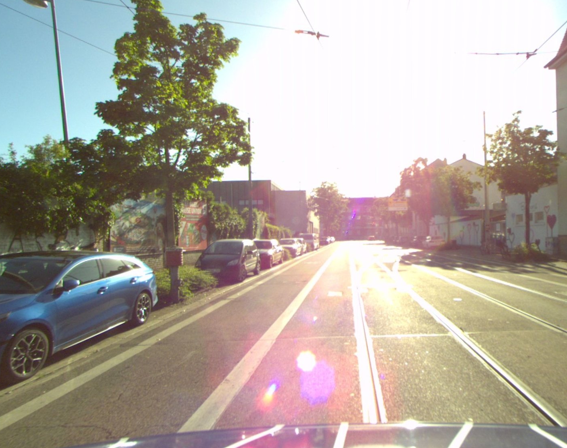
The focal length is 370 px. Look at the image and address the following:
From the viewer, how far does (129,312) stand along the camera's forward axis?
7070 mm

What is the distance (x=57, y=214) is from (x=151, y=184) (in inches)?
123

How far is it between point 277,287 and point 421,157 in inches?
1379

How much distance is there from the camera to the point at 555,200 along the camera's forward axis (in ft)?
62.8

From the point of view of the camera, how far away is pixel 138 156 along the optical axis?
469 inches

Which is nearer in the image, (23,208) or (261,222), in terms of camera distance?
(23,208)

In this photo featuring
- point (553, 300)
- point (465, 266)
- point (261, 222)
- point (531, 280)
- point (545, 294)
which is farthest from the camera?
point (261, 222)

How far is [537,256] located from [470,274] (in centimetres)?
632

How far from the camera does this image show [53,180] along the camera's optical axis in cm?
1005

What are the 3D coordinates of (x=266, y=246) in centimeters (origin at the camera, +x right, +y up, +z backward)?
(-75, -138, -2210)

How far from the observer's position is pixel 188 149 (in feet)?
36.8

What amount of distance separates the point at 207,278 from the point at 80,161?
4.73 metres

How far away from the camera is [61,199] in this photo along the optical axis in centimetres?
1086

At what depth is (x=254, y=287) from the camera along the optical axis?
12799 millimetres

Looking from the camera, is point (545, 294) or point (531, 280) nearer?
point (545, 294)

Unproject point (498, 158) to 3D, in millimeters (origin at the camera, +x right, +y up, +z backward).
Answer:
(12011, 3649, -18805)

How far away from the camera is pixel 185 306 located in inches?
383

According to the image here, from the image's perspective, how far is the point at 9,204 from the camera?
31.1 feet

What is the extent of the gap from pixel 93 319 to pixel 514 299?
896 centimetres

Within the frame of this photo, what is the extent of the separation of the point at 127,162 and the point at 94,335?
4592mm

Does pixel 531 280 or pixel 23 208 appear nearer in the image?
pixel 23 208

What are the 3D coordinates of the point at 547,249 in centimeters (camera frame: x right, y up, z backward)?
(1594, -150, -1966)

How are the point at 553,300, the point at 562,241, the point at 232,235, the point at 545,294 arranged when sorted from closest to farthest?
the point at 553,300, the point at 545,294, the point at 562,241, the point at 232,235
